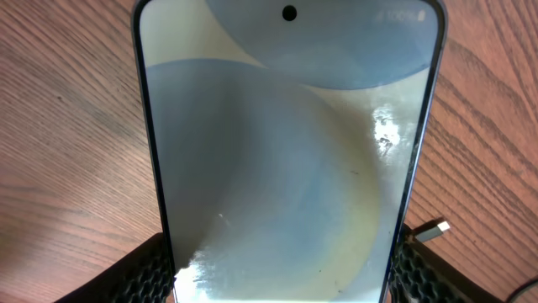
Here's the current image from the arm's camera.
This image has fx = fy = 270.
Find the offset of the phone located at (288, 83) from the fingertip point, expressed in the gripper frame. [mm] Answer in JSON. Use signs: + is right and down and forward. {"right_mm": 6, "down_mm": -57, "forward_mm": 0}
